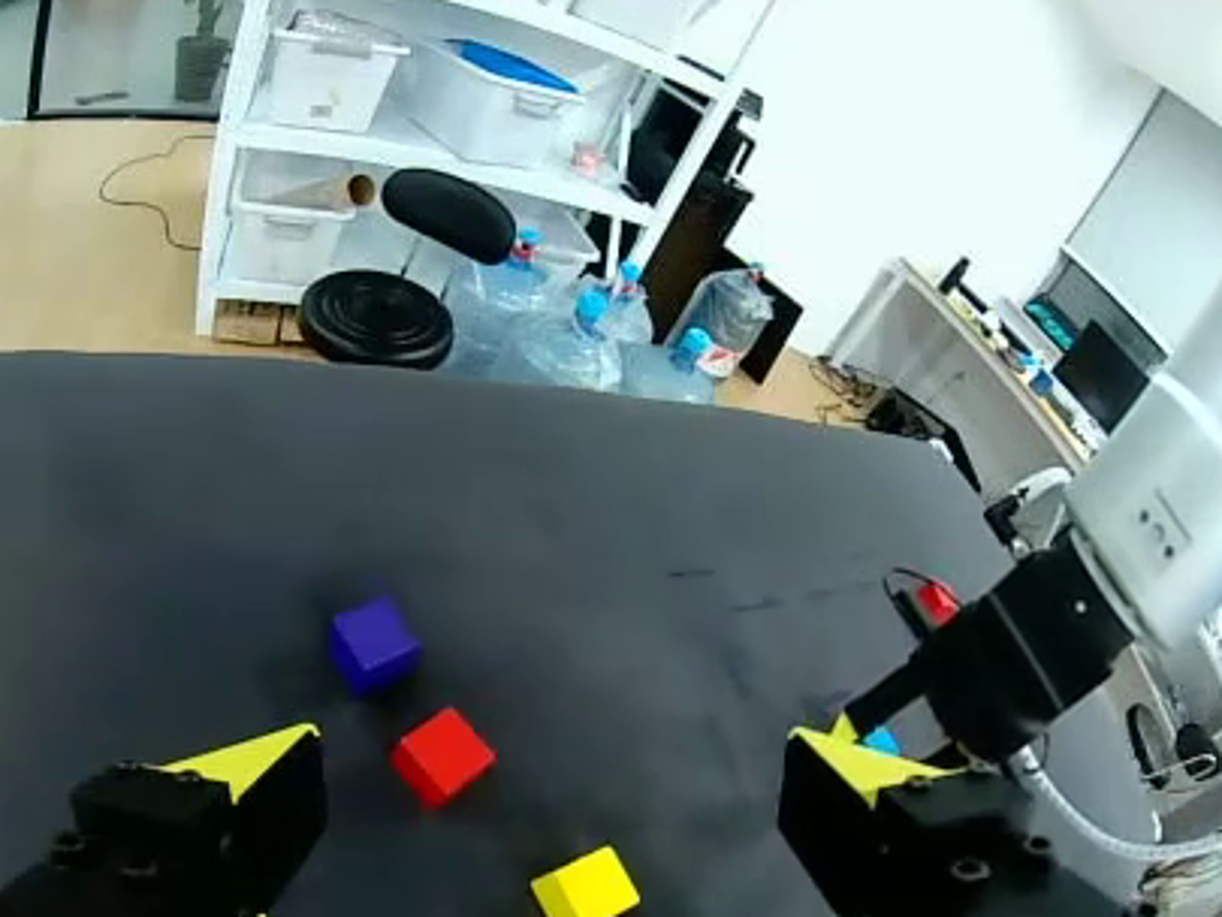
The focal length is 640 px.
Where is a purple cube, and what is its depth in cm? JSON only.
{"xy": [372, 640], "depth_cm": 27.0}
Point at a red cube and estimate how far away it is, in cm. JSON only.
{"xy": [445, 755], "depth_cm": 24.8}
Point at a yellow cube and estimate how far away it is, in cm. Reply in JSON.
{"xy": [586, 891], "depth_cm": 22.8}
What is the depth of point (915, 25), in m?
1.539
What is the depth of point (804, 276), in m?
2.431
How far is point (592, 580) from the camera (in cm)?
38.6
